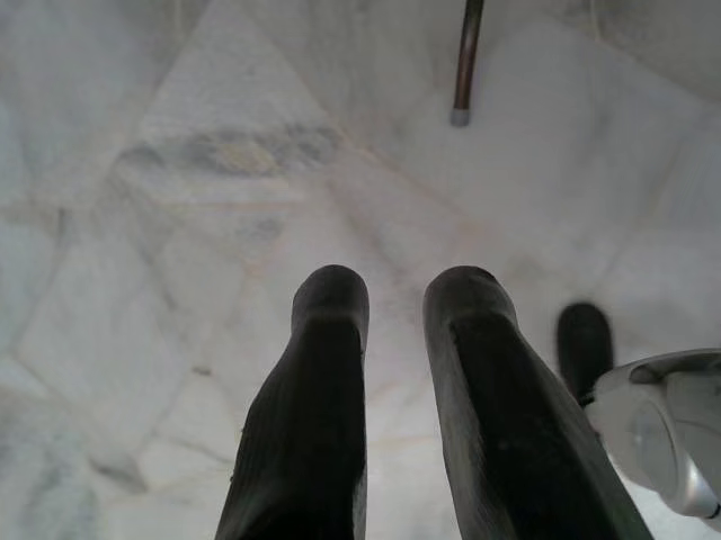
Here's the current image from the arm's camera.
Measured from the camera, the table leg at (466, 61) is 51.9 cm away.
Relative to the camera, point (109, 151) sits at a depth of 68.2 cm.
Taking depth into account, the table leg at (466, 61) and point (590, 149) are 18.8 cm apart.
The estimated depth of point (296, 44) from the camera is 61.8 cm.
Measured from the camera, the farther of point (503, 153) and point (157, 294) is point (157, 294).
